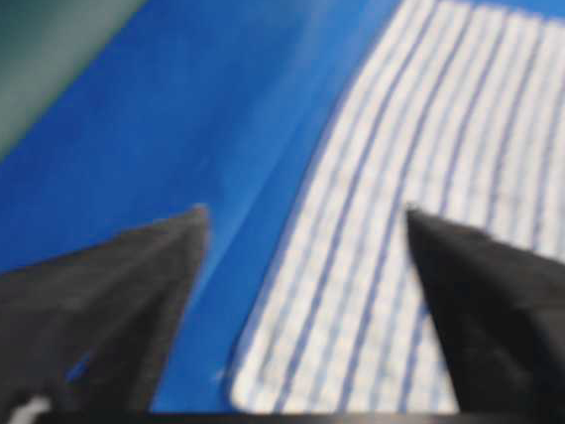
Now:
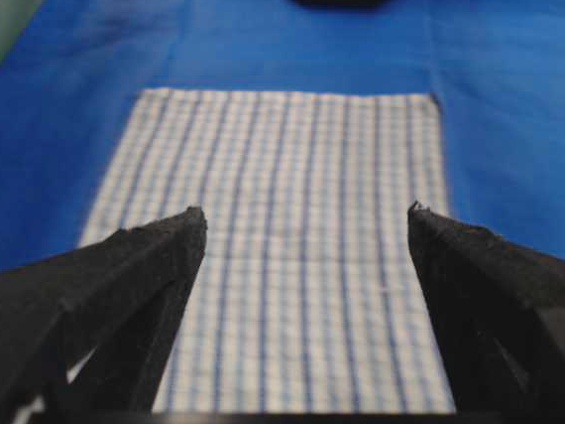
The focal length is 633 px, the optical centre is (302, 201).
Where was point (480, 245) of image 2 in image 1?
on the gripper
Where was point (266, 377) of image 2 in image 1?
hidden
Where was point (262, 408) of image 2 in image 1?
hidden
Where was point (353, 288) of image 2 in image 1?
out of view
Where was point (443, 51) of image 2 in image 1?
out of view
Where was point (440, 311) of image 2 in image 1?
on the gripper
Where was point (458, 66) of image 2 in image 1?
out of view
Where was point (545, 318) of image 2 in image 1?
on the gripper
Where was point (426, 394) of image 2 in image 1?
out of view
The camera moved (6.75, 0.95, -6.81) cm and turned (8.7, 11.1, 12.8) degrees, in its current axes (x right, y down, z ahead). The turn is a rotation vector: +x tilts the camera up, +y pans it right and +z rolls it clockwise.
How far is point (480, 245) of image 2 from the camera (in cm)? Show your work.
In image 1: it moves with the camera, so can't triangulate
Depth by eye ≈ 12.5 cm
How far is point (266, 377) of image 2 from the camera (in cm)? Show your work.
In image 1: hidden, so can't triangulate
Depth by eye ≈ 37.9 cm
